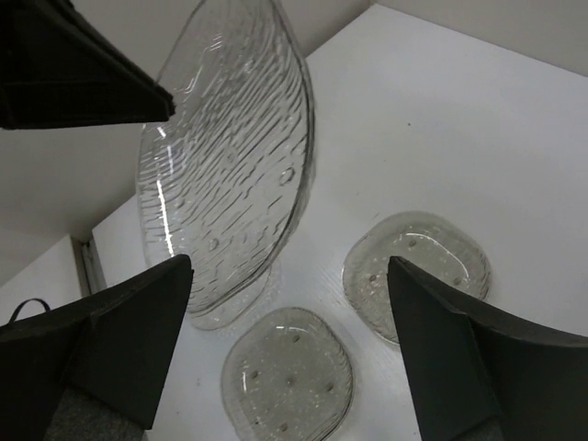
From the viewpoint of this photo, the point at [37, 388] is 2.5 inches away.
In this image, the depth of the point at [49, 92] is roughly 7.6 inches.
Looking at the point at [455, 375] and the point at [124, 134], the one further back is the point at [124, 134].
In camera coordinates, the point at [558, 319] has a depth of 12.9 inches.
